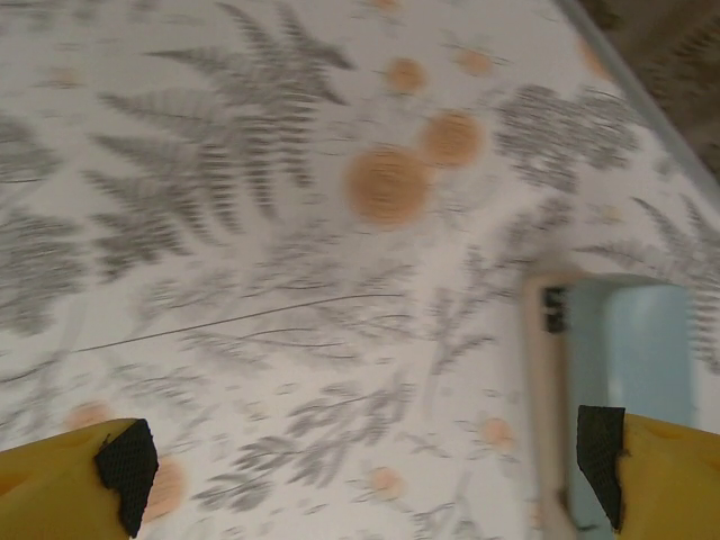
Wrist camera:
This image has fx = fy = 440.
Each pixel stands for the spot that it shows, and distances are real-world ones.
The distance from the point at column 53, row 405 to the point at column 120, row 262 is seven centimetres.
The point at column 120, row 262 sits twenty centimetres from the camera.
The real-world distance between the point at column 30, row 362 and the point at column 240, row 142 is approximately fourteen centimetres.
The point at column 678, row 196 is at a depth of twenty-three centimetres.
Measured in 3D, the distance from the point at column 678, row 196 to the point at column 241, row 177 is twenty-two centimetres.
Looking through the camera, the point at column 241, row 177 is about twenty-one centimetres away.
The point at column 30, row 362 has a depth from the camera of nineteen centimetres.
